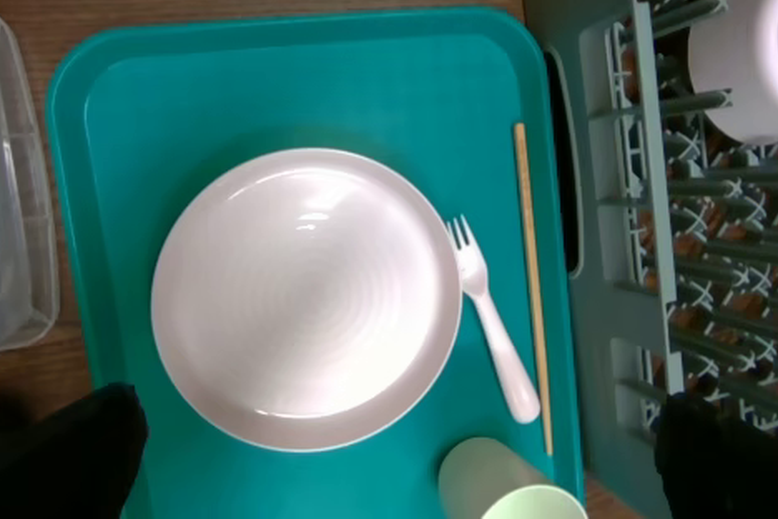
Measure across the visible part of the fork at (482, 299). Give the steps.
Real size ≈ 15.5 cm
Edge pixels: (452, 220), (530, 422)
Size in pixels = √((530 - 452)² + (422 - 220)²) = 217 px
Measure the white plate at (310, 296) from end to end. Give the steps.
Real size ≈ 18.6 cm
Edge pixels: (152, 300), (461, 300)
Size in pixels = 461 - 152 = 309 px
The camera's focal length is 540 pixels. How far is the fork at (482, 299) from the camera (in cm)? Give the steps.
Depth = focal length × real size / size in pixels = 540 × 15.5 / 217 = 38.6 cm
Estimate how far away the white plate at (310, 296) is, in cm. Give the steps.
Depth = focal length × real size / size in pixels = 540 × 18.6 / 309 = 32.5 cm
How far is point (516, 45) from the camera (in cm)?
35.8
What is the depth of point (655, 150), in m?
0.285
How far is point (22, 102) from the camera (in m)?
0.300
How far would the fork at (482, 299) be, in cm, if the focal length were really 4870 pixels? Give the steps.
Depth = focal length × real size / size in pixels = 4870 × 15.5 / 217 = 347.9 cm
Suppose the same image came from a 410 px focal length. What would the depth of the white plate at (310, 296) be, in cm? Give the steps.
Depth = focal length × real size / size in pixels = 410 × 18.6 / 309 = 24.7 cm
